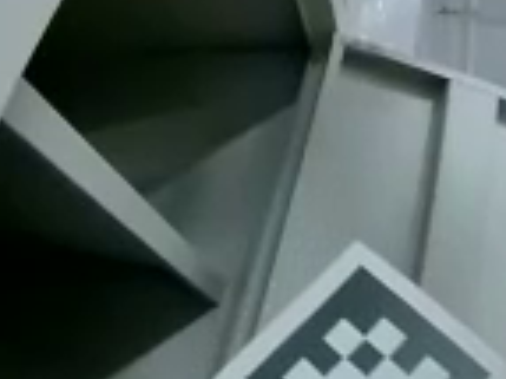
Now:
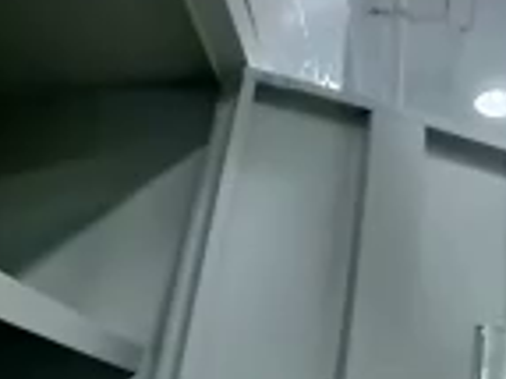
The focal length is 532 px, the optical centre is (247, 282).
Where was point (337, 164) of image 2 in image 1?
[414, 130]
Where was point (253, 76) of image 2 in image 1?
[342, 41]
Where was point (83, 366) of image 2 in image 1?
[179, 289]
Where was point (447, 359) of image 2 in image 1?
out of view
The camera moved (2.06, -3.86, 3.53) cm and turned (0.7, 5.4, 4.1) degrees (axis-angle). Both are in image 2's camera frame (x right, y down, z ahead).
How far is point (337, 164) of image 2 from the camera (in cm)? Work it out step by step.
In image 1: (414, 130)
Lens distortion: too large to triangulate
Estimated depth ≈ 38.6 cm
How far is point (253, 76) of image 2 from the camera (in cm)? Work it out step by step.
In image 1: (342, 41)
Lens distortion: too large to triangulate
Estimated depth ≈ 38.1 cm
